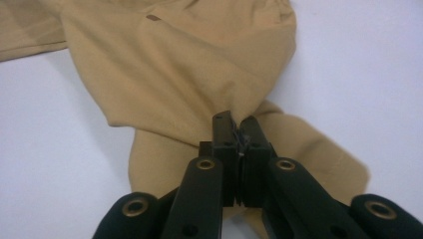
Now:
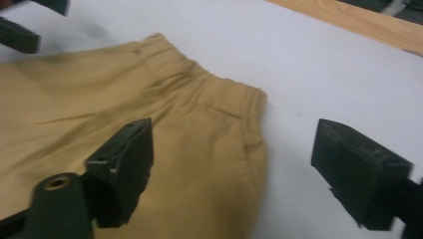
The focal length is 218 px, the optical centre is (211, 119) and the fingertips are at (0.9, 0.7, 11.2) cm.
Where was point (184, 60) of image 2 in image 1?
out of view
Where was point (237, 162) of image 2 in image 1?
[275, 24]
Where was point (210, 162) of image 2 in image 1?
[251, 23]
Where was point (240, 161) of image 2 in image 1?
[277, 24]
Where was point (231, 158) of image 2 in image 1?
[270, 22]
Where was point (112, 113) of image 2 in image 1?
out of view
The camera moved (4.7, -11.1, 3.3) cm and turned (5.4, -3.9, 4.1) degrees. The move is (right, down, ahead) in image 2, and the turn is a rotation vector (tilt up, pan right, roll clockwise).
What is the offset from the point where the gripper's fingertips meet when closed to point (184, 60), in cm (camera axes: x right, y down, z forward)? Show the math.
Match in image 1: out of view, so can't triangulate
Depth by eye ≈ 24.4 cm
Right of the camera = (x - centre x) × depth / focal length = (184 - 211) × 24.4 / 218 = -3.0 cm
Down from the camera = (y - centre y) × depth / focal length = (60 - 119) × 24.4 / 218 = -6.6 cm
Offset = (right, down, depth) - fingertips = (-3.0, -6.6, 24.4) - (0.9, 0.7, 11.2) = (-3.9, -7.3, 13.2) cm
Between the fingers? no
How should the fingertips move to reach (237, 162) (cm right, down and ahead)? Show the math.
Match in image 1: (275, 24)
Lens distortion: small
With the camera's turn undone = (275, 24) rotated by (-5.4, 3.9, -4.1) degrees = (283, 41)
Parallax in y = 41 - 162 = -121 px
Pixels from centre = 41 - 119 = -78 px
Depth = (focal length × move down - pixels from centre × move ahead) / parallax = (218 × (-11.1) - (-78) × 3.3) / (-121) = (-2419.8 - (-257.4)) / (-121) = -2162.4 / (-121) = 17.9 cm
Right of the camera = (x - centre x) × depth / focal length = (237 - 211) × 17.9 / 218 = 2.1 cm
Down from the camera = (y - centre y) × depth / focal length = (162 - 119) × 17.9 / 218 = 3.5 cm
Offset = (right, down, depth) - fingertips = (2.1, 3.5, 17.9) - (0.9, 0.7, 11.2) = (1.2, 2.8, 6.7) cm
Between the fingers? no
